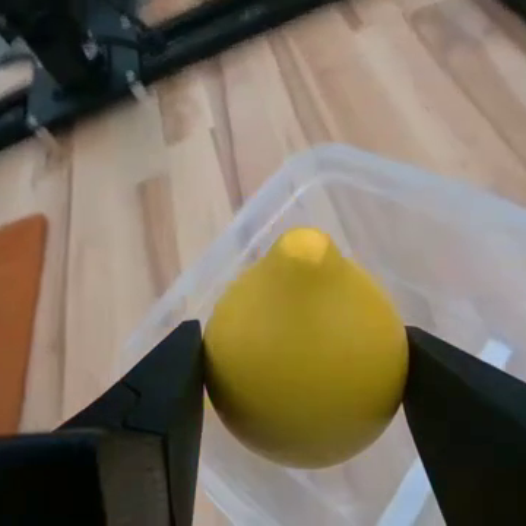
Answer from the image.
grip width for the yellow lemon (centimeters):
4.2
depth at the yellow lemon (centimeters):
8.2
